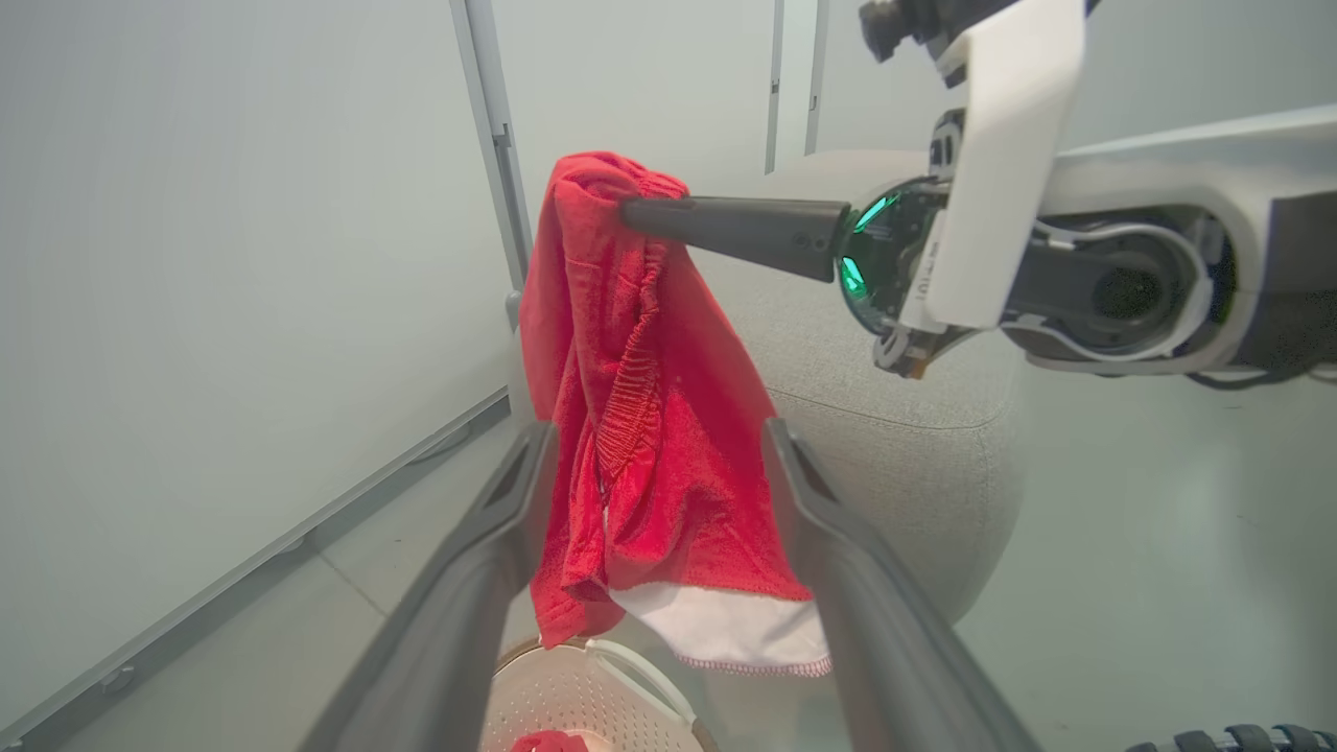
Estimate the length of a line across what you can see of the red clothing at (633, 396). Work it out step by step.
True size ≈ 18.3 cm
Opposite edges: (588, 153), (668, 580)
Size in pixels = √((668 − 588)² + (580 − 153)²) = 434 px
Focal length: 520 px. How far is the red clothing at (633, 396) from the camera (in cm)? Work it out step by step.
Depth = focal length × true size ÷ size in pixels = 520 × 18.3 ÷ 434 = 21.9 cm
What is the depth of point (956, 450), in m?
0.40
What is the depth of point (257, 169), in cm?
54.1
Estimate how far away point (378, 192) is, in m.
0.66
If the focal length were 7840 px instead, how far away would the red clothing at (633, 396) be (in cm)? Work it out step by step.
Depth = focal length × true size ÷ size in pixels = 7840 × 18.3 ÷ 434 = 330.6 cm
